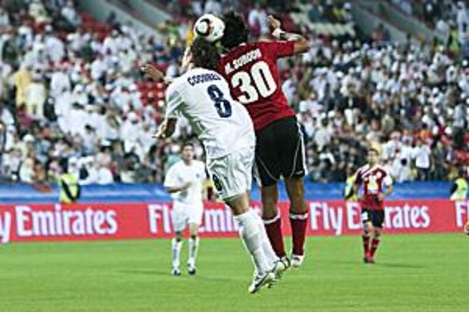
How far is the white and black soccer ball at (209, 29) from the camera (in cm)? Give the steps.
Endpoints: (193, 27), (225, 27)
Actual size ≈ 33.5 cm
Size in pixels = 225 − 193 = 32 px
Focal length ≈ 1590 px
Distance from the camera = focal length × actual size / size in pixels = 1590 × 33.5 / 32 = 1664.5 cm
